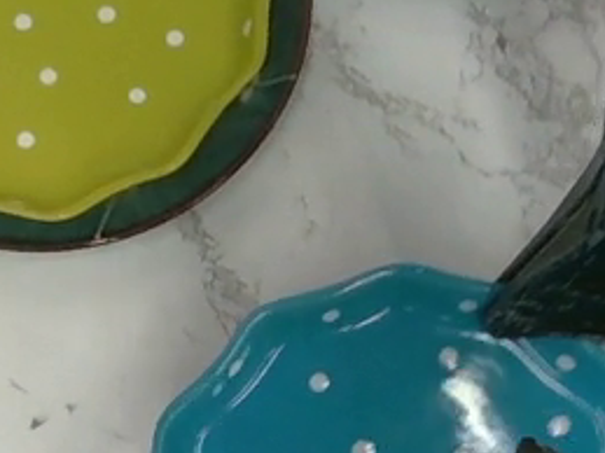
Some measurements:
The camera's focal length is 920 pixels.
The spot at pixel column 459, row 421 is at a depth of 334 mm.
In this image, the depth of the spot at pixel column 444, row 412 is roughly 335 mm.
The spot at pixel column 108, row 269 lies at roughly 381 mm from the camera.
The spot at pixel column 311, row 251 lies at roughly 385 mm from the camera.
Measured from the camera, the spot at pixel column 573, row 152 is 399 mm away.
The estimated depth of the spot at pixel column 480, row 180 from the camera is 395 mm.
